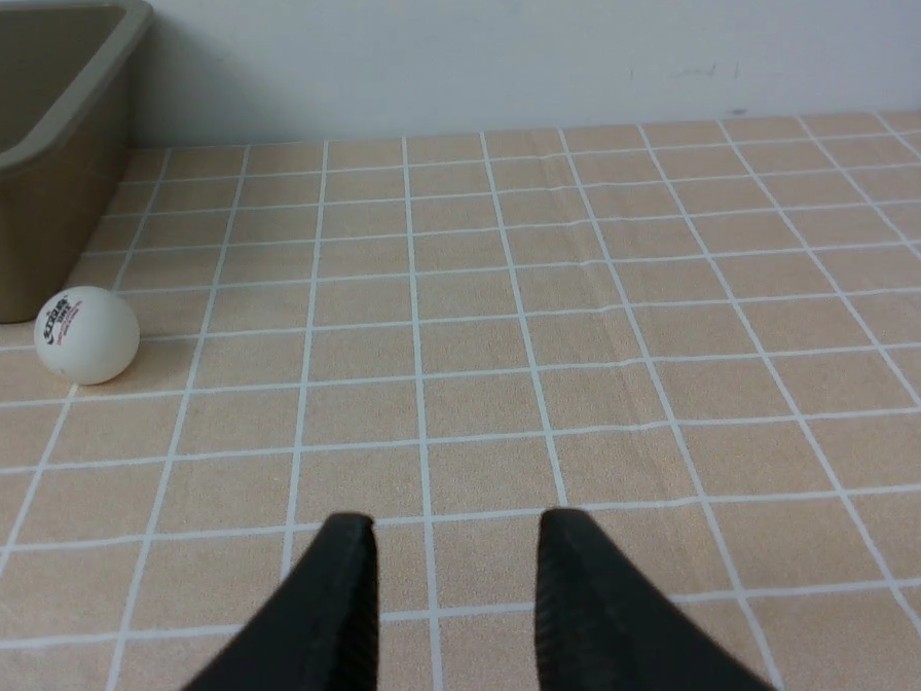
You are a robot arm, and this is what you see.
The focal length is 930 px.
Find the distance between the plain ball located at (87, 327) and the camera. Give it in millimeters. 369
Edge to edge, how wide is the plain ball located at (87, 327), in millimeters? 40
